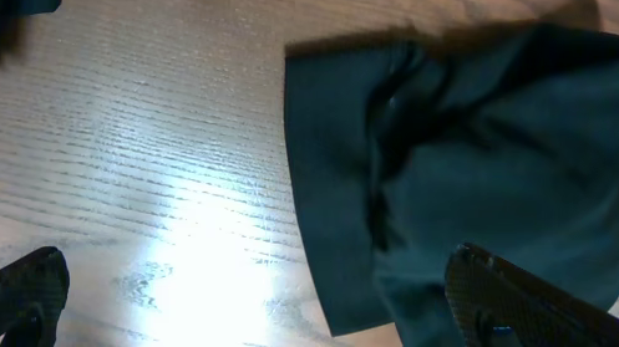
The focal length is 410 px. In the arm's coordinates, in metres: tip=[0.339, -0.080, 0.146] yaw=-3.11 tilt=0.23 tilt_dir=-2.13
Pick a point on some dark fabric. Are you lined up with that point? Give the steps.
Dark fabric: pixel (477, 148)
Spot straight below the gripper: (223, 111)
Offset right in the image ≈ 0.137 m
Offset up in the image ≈ -0.012 m
Image right, in the arm's axes = (cos(yaw), sin(yaw)) = (cos(-3.11), sin(-3.11)) = (-1.000, -0.032)
Image up, in the arm's axes = (-sin(yaw), cos(yaw)) = (0.032, -1.000)
Move = offset right × image right + offset up × image up = 0.137 × (-1.000, -0.032) + (-0.012) × (0.032, -1.000) = (-0.137, 0.008) m
New position = tip + move = (0.339, -0.080) + (-0.137, 0.008) = (0.202, -0.072) m
Length of the move = √((-0.137)² + 0.008²) = 0.137 m
Lined up (within 0.02 m)? 0.137 ≥ 0.02, so no
